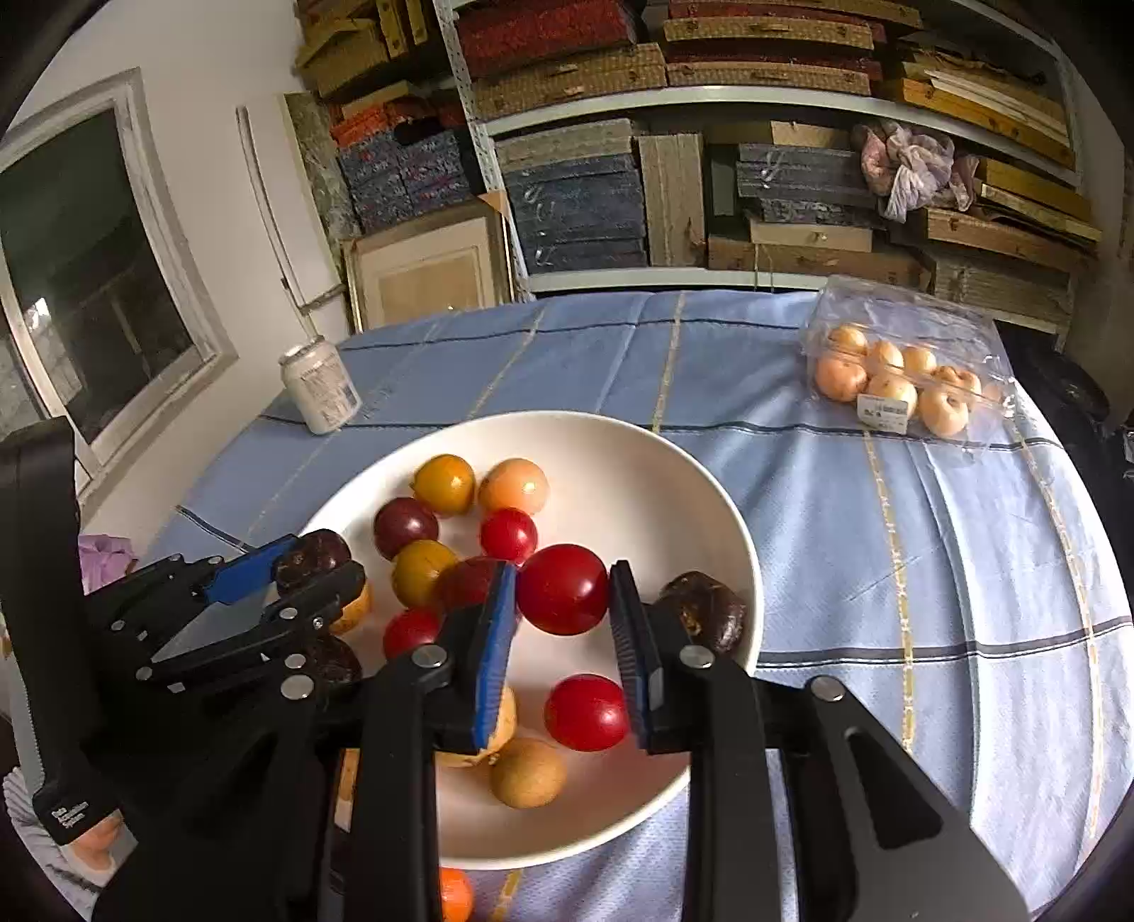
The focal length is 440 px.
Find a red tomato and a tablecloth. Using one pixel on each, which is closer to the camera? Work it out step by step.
Red tomato: at (562, 589), depth: about 11.2 cm
Tablecloth: at (922, 568), depth: about 16.8 cm
Comparison: 11.2 < 16.8
Answer: red tomato
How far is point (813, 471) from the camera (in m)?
0.237
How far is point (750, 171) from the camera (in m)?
0.841
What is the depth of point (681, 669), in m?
0.073
